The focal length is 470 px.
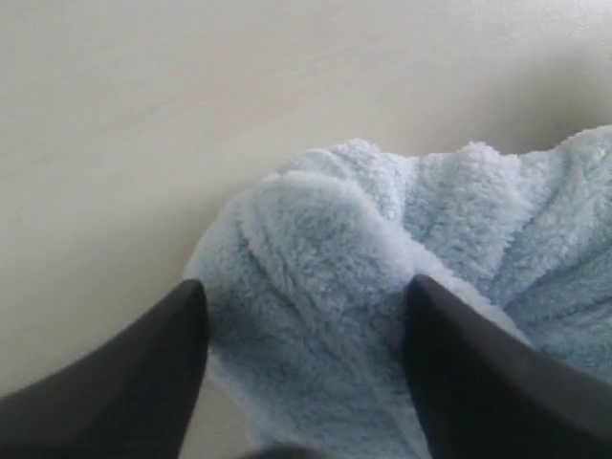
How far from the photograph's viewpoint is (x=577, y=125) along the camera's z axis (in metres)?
0.24

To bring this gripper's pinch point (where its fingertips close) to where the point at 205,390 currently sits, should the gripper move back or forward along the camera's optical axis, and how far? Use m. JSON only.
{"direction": "forward", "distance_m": 0.054}

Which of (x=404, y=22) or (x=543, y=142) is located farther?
(x=543, y=142)

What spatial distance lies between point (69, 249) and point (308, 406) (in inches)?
3.54

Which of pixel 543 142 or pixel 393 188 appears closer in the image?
pixel 393 188

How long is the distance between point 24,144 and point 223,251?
0.07 m

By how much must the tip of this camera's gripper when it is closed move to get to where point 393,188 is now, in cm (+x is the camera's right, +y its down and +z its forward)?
(2.2, -3.7, 0.7)

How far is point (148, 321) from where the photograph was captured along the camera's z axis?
90mm

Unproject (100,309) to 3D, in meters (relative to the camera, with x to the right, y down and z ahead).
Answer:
(-0.067, 0.033, 0.157)

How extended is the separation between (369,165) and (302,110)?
0.199 ft

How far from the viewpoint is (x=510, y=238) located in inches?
5.12

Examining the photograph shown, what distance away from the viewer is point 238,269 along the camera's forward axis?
0.11m

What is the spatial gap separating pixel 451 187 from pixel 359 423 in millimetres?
67

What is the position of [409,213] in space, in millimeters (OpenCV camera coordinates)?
(30, 2, 132)

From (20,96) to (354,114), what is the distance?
0.373 ft

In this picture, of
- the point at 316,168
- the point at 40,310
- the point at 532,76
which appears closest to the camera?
the point at 316,168

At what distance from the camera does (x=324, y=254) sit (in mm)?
108

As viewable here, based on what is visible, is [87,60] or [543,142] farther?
[543,142]

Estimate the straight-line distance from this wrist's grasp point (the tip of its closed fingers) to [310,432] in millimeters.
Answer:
26

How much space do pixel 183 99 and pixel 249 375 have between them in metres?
0.09

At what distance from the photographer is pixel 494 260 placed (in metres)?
0.13

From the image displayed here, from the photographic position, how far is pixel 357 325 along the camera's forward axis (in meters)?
0.11

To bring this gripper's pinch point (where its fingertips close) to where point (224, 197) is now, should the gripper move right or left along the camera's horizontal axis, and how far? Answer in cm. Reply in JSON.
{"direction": "left", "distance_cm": 3.0}

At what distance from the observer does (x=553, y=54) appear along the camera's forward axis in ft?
0.76

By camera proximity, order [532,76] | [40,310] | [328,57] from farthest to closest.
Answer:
[532,76] → [328,57] → [40,310]

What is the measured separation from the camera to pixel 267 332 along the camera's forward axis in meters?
0.11

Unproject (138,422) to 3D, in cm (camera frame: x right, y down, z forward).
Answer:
(-2.5, 3.2, 7.0)
